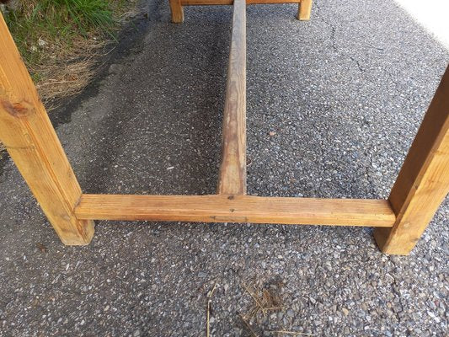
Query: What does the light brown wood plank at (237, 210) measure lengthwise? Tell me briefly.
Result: It's about 63.0 centimetres long.
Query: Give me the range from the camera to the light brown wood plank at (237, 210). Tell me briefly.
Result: It's roughly 106.7 centimetres from the lens.
